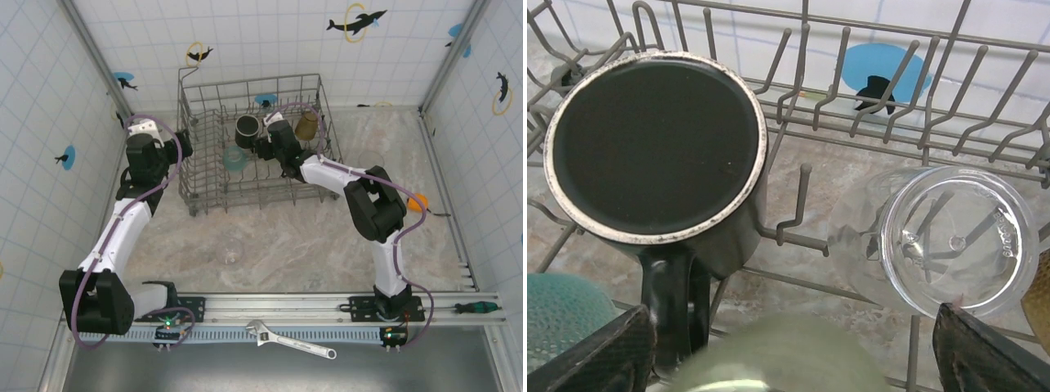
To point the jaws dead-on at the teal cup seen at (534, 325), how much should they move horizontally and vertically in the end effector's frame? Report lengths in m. Left 0.097 metres and down 0.031 metres.
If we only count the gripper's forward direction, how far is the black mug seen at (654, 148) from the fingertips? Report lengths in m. 0.055 metres.
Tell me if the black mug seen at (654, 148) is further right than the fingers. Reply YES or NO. NO.
